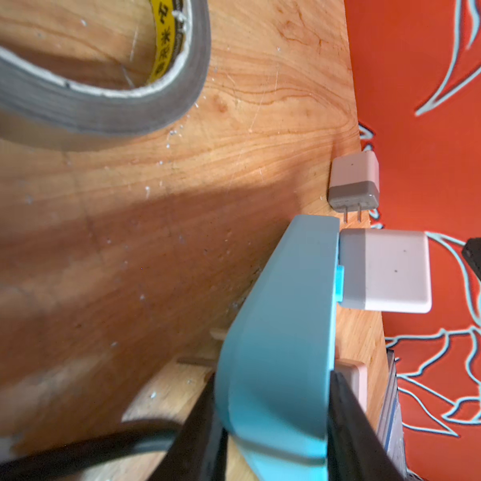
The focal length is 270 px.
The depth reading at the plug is 6.4 in.
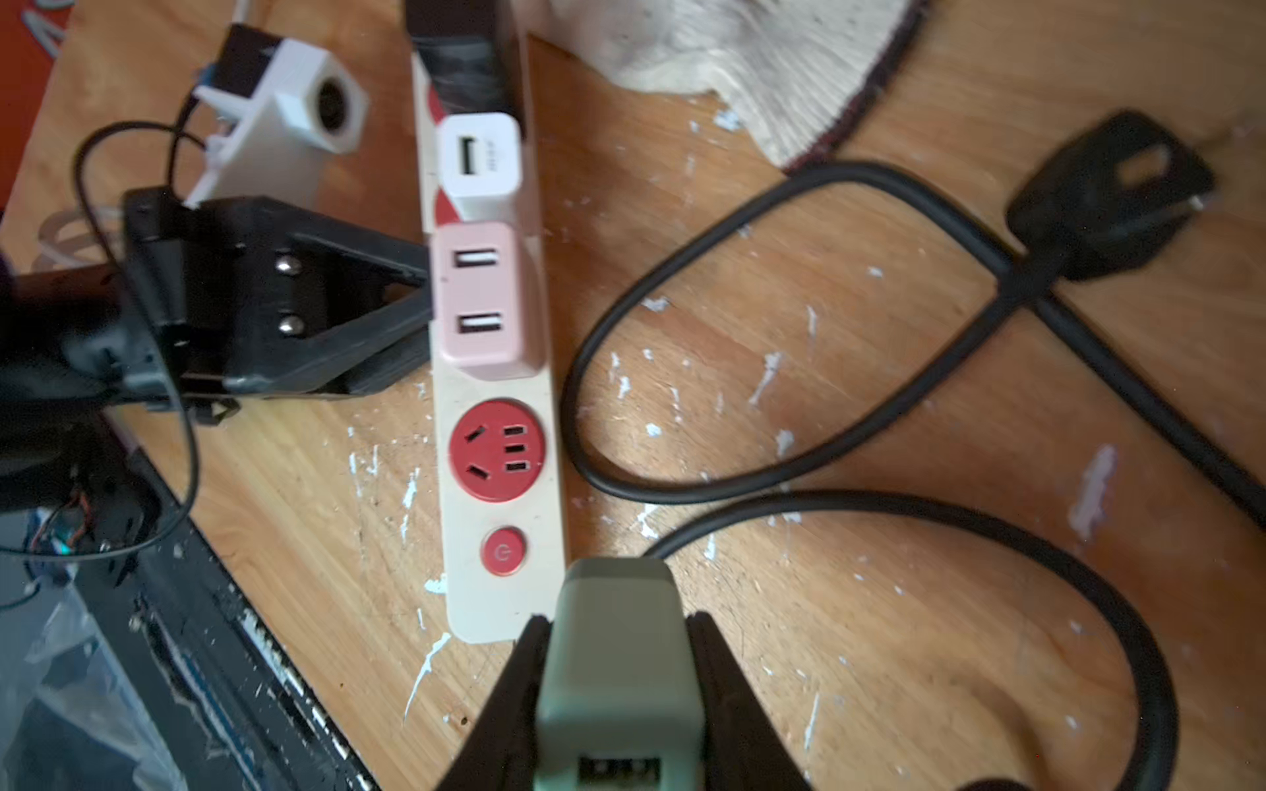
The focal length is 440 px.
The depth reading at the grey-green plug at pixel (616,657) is 2.8 in.
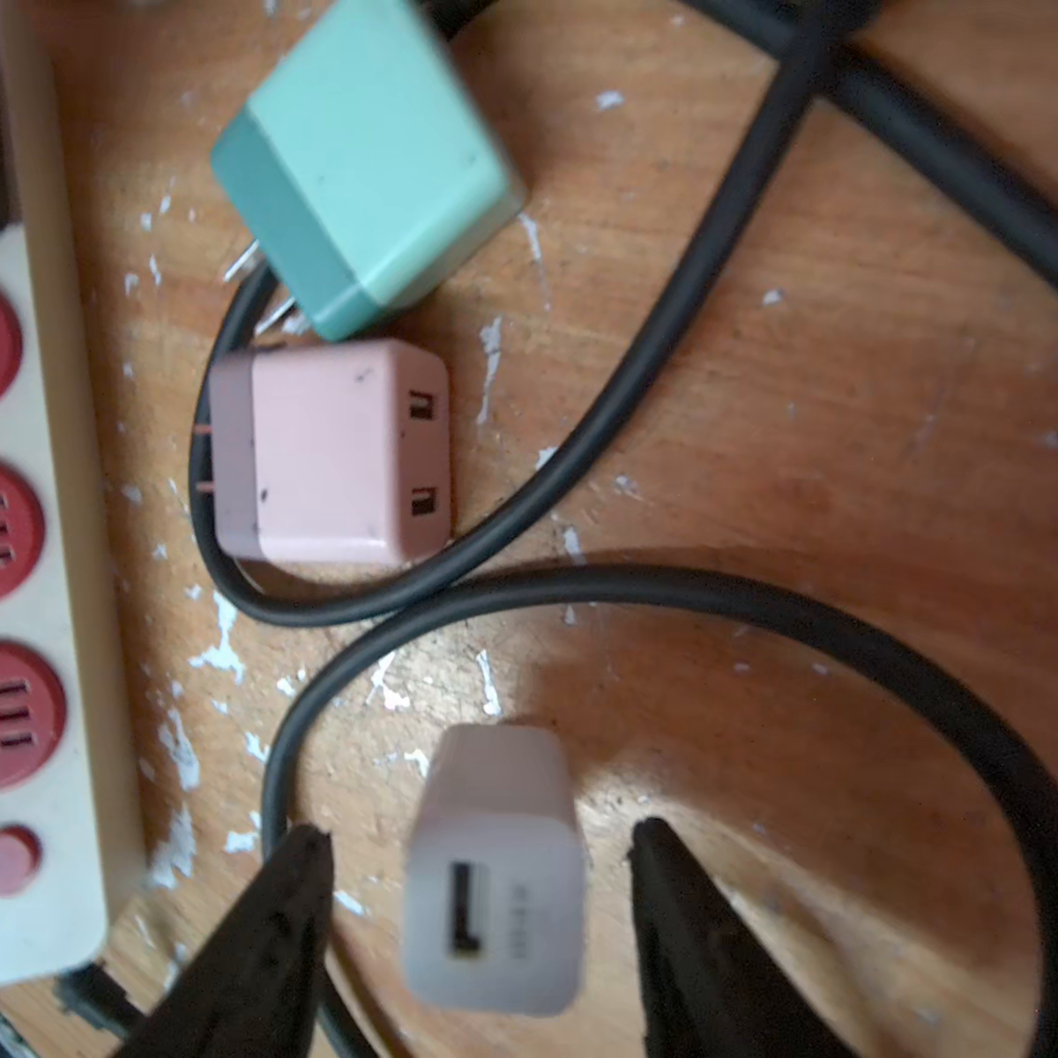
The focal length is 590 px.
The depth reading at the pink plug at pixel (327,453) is 4.5 in.
